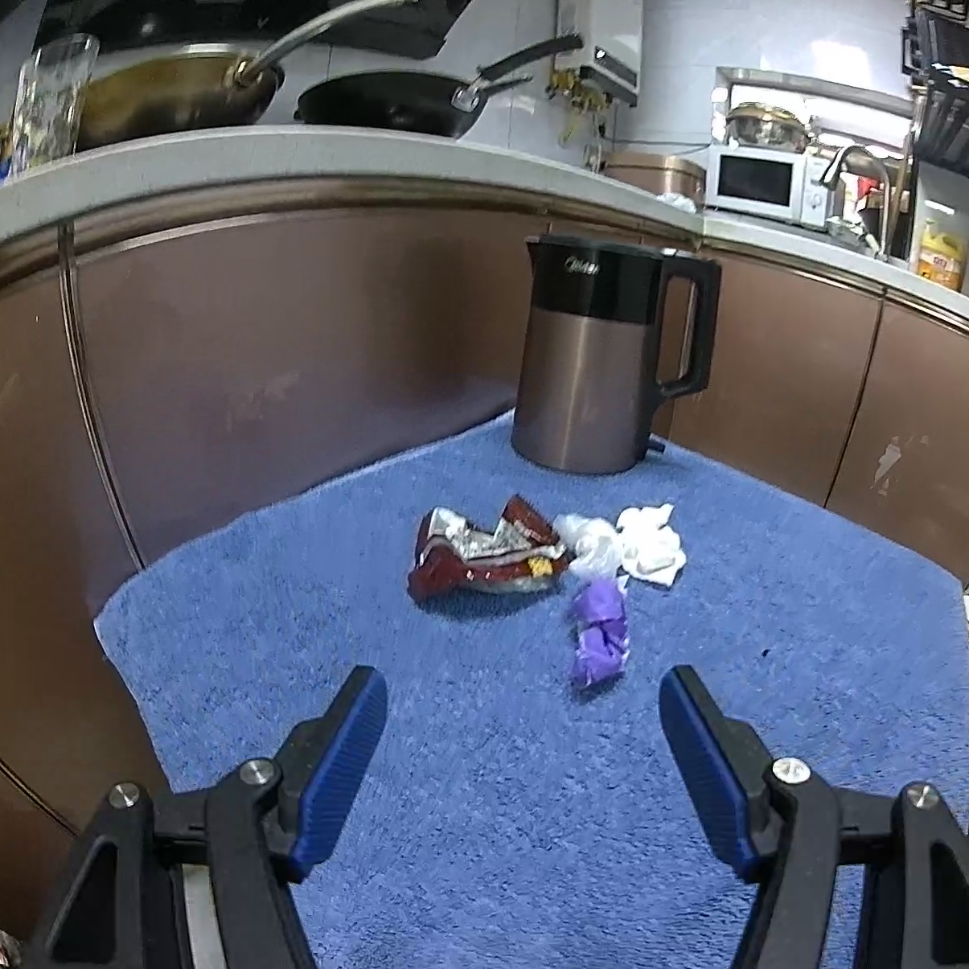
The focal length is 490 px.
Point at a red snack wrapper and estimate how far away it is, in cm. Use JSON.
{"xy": [523, 556], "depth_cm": 35.4}
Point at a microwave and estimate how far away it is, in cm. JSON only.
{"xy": [752, 179], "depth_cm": 116.0}
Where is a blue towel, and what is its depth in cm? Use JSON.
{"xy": [523, 880], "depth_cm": 18.6}
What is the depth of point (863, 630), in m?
0.330
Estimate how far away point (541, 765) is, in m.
0.241
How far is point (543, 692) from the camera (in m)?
0.281
